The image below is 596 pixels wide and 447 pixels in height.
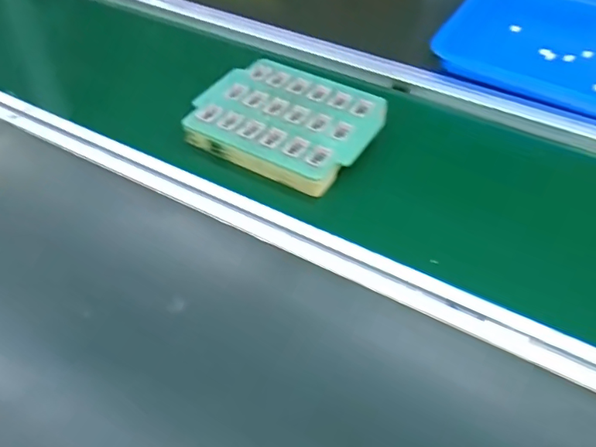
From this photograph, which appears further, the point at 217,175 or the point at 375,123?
the point at 217,175

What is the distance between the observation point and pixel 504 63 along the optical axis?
2.442 feet

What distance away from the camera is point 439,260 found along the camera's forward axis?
634 mm

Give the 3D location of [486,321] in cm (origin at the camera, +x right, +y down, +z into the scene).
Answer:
(17.5, 9.1, 46.8)

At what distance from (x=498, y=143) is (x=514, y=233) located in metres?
0.111

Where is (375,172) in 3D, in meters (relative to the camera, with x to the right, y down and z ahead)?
(0.098, -0.065, 0.638)

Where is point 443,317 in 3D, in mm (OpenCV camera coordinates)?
(137, 89, 476)

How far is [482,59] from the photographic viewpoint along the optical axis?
2.450 ft

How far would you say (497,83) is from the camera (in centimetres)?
72.6

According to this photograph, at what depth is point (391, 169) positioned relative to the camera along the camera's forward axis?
636 mm

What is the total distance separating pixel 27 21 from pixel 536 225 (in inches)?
54.82

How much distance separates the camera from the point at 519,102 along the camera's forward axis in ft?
2.300

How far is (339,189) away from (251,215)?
0.472 feet

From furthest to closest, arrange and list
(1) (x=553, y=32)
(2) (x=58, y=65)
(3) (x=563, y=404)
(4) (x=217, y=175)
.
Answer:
(2) (x=58, y=65) → (1) (x=553, y=32) → (4) (x=217, y=175) → (3) (x=563, y=404)

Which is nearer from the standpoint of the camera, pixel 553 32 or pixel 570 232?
pixel 570 232

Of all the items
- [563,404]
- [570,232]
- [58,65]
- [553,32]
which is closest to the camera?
[563,404]

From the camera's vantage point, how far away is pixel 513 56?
75.5 cm

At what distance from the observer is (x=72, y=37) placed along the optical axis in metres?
1.439

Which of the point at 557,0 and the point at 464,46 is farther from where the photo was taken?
the point at 557,0

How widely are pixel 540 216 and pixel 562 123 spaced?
0.155m

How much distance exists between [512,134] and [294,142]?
0.870 feet

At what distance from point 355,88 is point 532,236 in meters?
0.294

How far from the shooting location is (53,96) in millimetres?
1553
